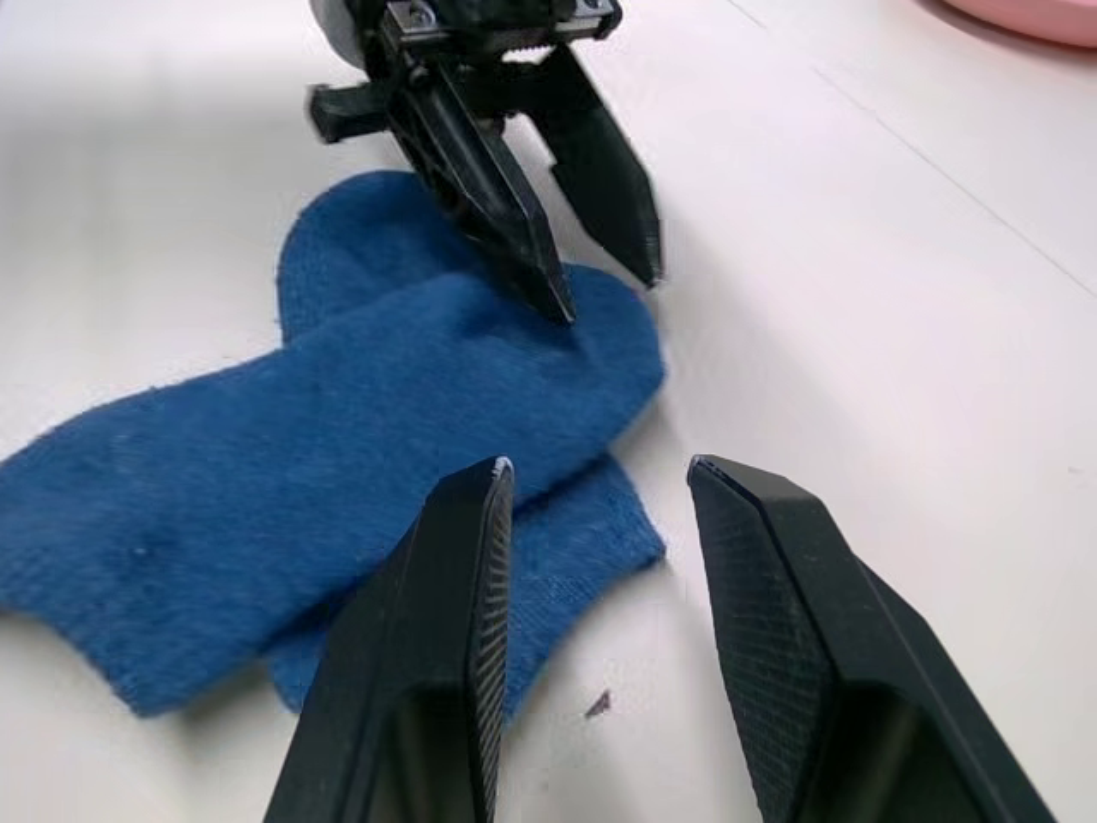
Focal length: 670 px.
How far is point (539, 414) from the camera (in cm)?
16.3
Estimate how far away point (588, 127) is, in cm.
19.3
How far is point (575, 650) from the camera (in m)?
0.142
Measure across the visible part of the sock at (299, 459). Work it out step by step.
Actual size ≈ 15.7 cm
Edges: (35, 614), (611, 278)
Size in the image = √((611 - 35)² + (614 - 278)²) = 667 px
